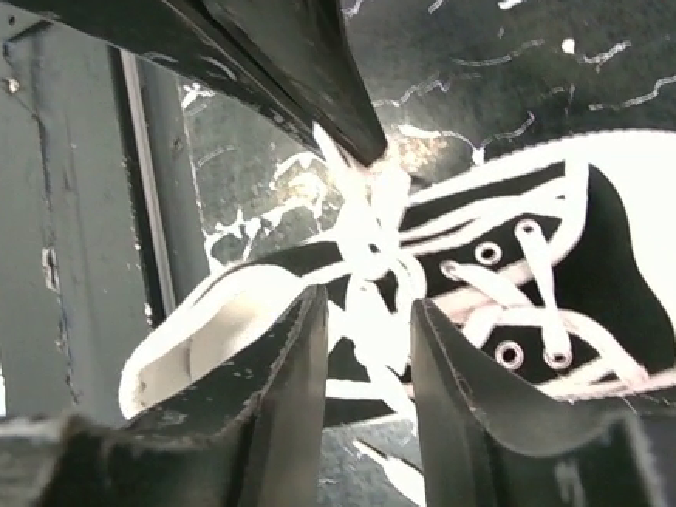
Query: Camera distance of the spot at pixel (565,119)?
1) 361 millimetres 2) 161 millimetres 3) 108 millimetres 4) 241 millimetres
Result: 4
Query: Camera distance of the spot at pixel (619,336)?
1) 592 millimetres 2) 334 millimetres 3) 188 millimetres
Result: 3
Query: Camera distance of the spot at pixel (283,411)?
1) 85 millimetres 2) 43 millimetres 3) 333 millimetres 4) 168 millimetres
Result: 1
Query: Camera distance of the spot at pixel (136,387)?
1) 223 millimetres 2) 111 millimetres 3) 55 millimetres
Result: 1
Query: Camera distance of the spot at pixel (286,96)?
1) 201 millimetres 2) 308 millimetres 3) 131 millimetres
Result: 3
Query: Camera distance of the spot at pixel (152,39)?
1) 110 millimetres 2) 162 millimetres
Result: 1
